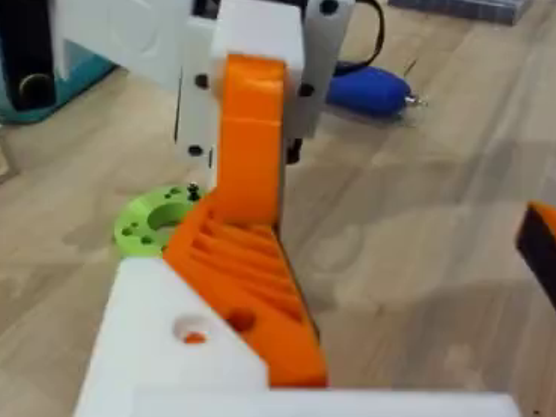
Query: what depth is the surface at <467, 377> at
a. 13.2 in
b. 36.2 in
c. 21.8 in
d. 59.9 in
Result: a. 13.2 in
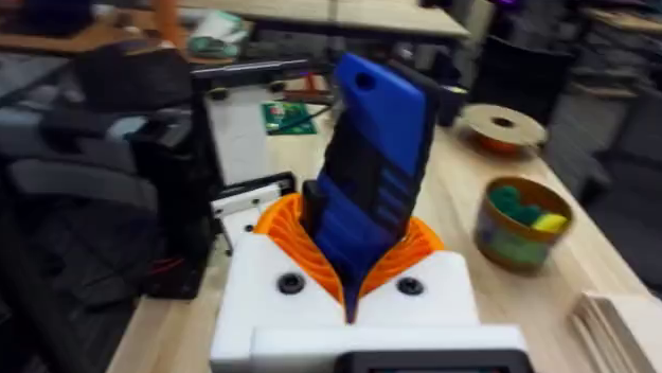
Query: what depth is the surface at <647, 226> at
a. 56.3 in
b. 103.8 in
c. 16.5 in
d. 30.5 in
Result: a. 56.3 in
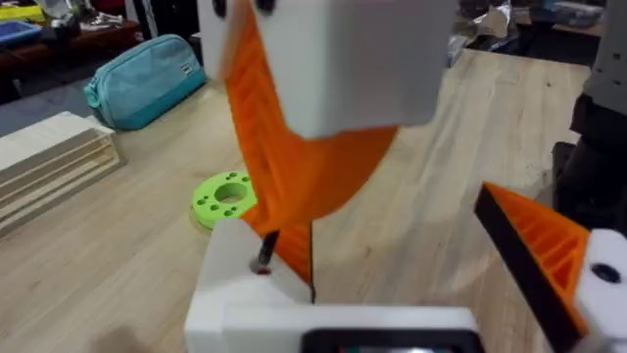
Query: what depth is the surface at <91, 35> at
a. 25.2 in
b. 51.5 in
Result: b. 51.5 in
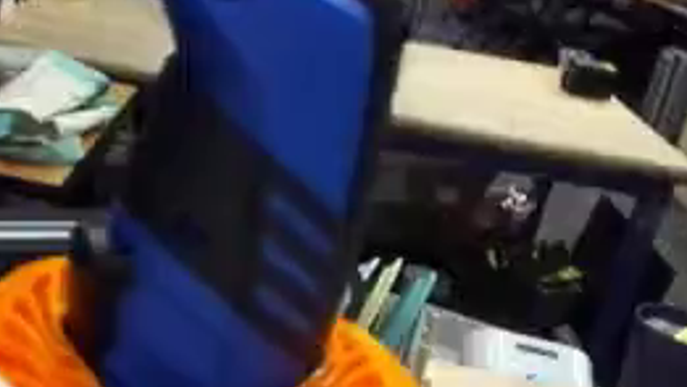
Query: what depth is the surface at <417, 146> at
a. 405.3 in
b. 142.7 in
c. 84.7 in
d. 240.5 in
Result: c. 84.7 in
